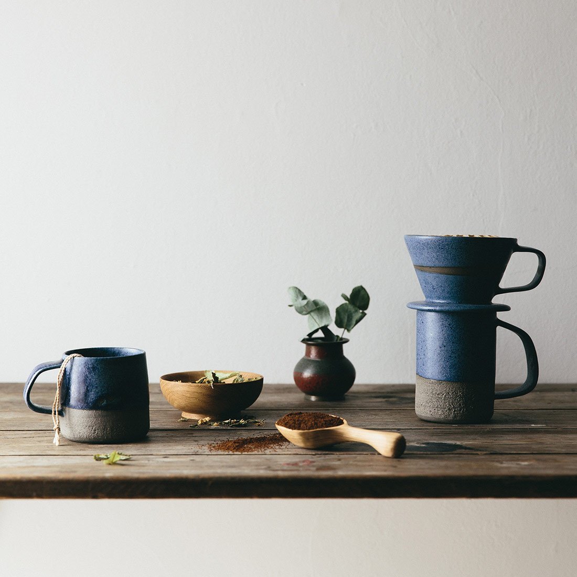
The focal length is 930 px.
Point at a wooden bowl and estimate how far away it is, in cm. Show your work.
Location: (209, 394)
Edges: (162, 392), (257, 396)
Apparent span = sqrt((257 - 162)^2 + (396 - 392)^2) = 95 px
Actual span: about 9.6 cm
Depth = focal length * actual span / apparent span = 930 * 9.6 / 95 = 94.0 cm
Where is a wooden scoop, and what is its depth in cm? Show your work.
Location: (344, 435)
Edges: (279, 431), (406, 443)
Apparent span = sqrt((406 - 279)^2 + (443 - 431)^2) = 128 px
Actual span: about 11.6 cm
Depth = focal length * actual span / apparent span = 930 * 11.6 / 128 = 84.3 cm
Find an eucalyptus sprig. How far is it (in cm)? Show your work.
Location: (323, 313)
Edges: (288, 305), (365, 312)
Apparent span = sqrt((365 - 288)^2 + (312 - 305)^2) = 77 px
Actual span: about 8.9 cm
Depth = focal length * actual span / apparent span = 930 * 8.9 / 77 = 107.5 cm
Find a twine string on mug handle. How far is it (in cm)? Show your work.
Location: (57, 397)
Edges: (53, 442), (69, 355)
Apparent span = sqrt((69 - 53)^2 + (442 - 355)^2) = 88 px
Actual span: about 8.3 cm
Depth = focal length * actual span / apparent span = 930 * 8.3 / 88 = 87.7 cm
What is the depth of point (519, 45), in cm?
114.4
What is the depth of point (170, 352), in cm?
118.6
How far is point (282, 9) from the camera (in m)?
1.14
